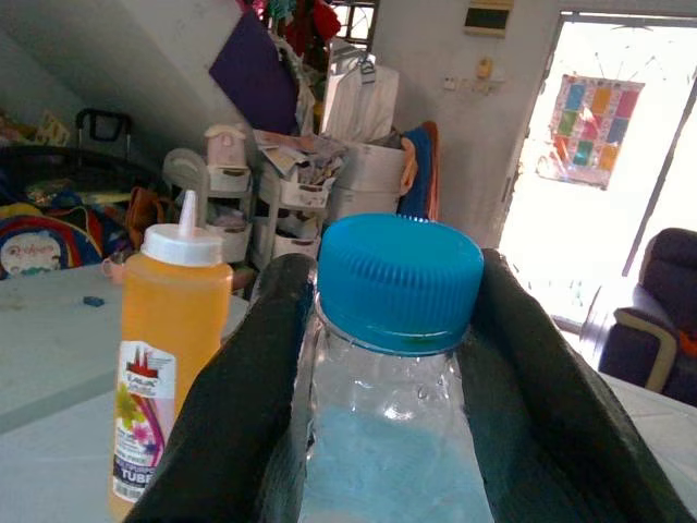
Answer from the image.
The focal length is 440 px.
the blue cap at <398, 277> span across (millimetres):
28
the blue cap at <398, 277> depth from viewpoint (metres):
0.069
